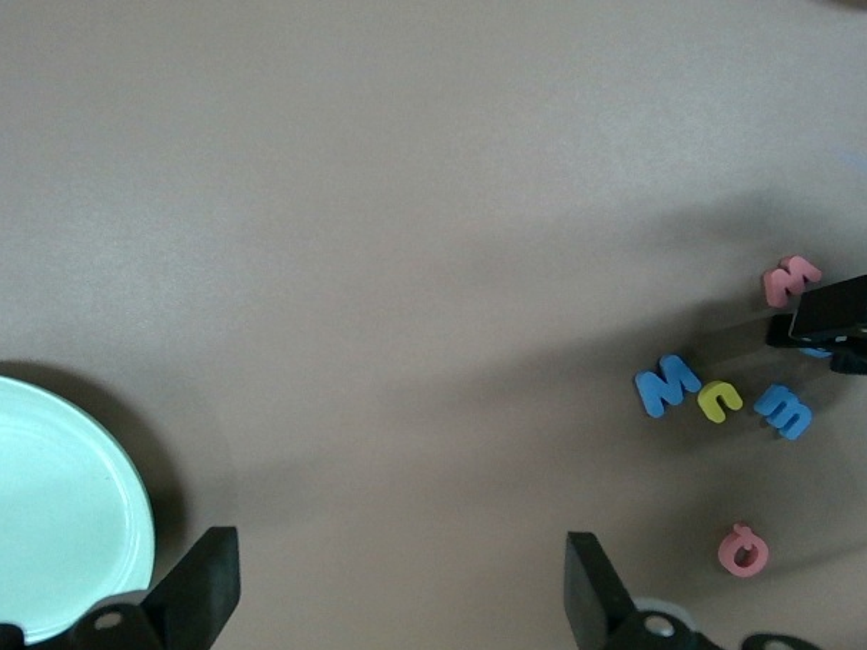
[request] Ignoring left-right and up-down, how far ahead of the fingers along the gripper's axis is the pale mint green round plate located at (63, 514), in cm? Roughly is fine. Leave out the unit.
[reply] 17
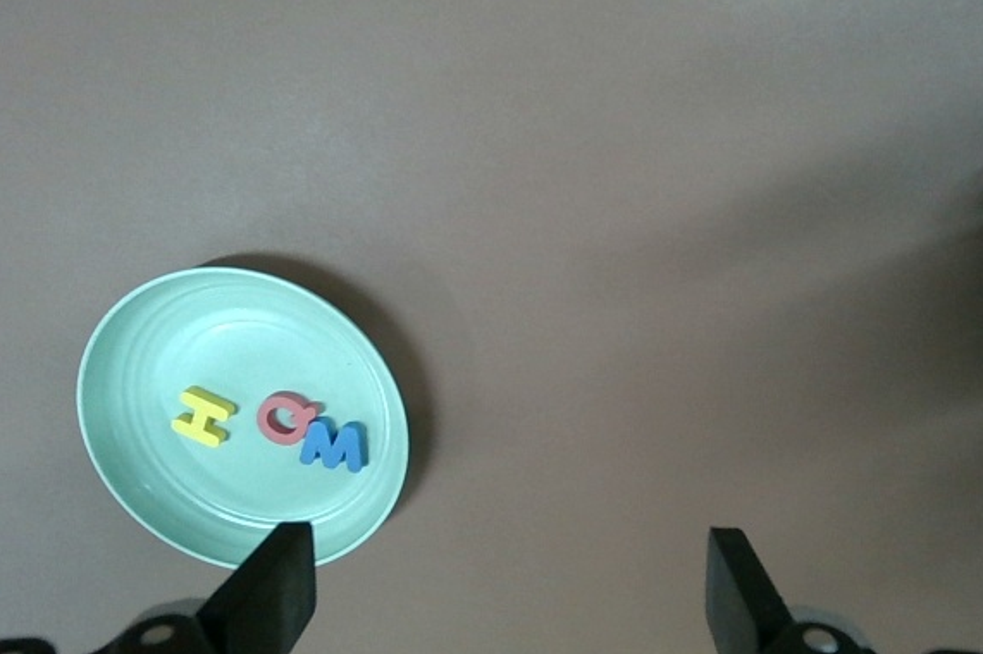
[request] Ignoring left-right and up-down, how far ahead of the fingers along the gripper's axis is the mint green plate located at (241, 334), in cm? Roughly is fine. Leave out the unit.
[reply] 24
